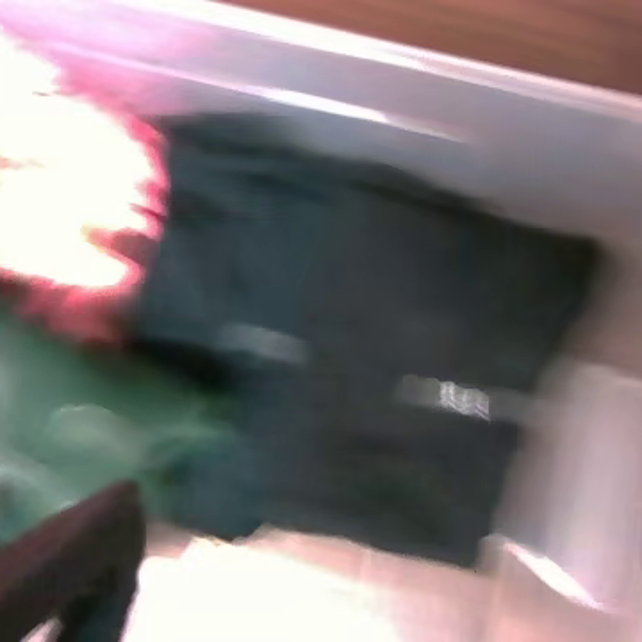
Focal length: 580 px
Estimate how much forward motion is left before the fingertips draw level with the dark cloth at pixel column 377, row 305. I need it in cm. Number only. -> 17.7
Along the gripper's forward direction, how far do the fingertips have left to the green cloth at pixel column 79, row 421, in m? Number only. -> 0.148
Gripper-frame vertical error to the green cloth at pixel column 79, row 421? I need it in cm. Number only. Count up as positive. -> -8.2
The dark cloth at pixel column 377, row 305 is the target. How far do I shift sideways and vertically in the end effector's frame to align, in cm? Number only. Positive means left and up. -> (+1.1, -3.6)
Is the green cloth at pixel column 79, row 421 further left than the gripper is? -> yes
